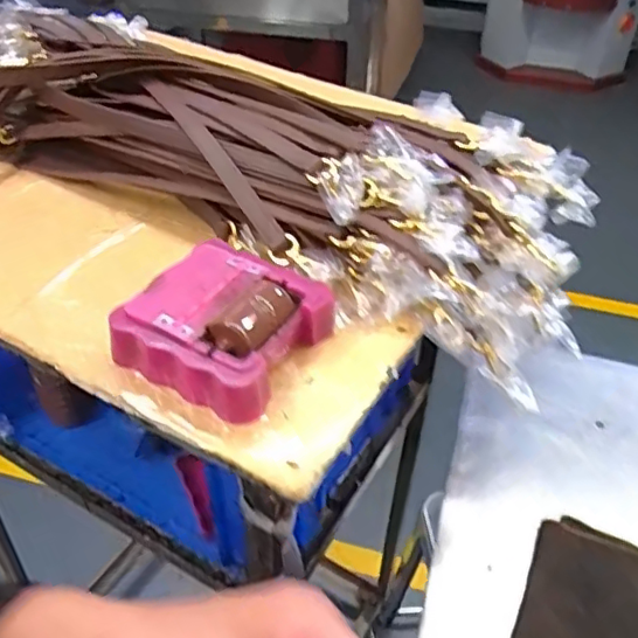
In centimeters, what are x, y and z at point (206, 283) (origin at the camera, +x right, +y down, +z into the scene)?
(-7.2, -2.3, 43.7)

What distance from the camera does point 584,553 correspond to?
57.1cm

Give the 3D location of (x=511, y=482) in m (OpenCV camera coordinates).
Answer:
(0.187, 0.158, 0.662)

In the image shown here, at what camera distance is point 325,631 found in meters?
0.243

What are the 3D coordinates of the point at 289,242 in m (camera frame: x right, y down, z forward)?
(-0.021, -0.055, 0.488)

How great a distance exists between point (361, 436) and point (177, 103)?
432 millimetres

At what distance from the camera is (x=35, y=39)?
25.51 inches

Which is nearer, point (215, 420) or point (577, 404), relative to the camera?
point (215, 420)

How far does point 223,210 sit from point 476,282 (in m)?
0.197

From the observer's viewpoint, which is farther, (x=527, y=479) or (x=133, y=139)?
(x=527, y=479)

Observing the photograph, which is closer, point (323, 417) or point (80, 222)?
point (323, 417)

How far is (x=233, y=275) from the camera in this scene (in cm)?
44.7

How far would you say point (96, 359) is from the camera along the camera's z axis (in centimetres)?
42.9

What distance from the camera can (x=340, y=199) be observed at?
477mm

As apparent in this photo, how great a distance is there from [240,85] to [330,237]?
0.731 feet

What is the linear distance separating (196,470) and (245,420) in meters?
0.391

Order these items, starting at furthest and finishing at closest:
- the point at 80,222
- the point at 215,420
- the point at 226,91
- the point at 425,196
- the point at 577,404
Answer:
1. the point at 577,404
2. the point at 226,91
3. the point at 80,222
4. the point at 425,196
5. the point at 215,420

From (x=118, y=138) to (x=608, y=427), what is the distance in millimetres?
544

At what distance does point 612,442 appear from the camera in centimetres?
67.7

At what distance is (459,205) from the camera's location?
1.648 ft

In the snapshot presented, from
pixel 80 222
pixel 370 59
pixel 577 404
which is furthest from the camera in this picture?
pixel 370 59

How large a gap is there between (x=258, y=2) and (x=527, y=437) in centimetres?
229.7

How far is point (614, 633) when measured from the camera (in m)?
0.525
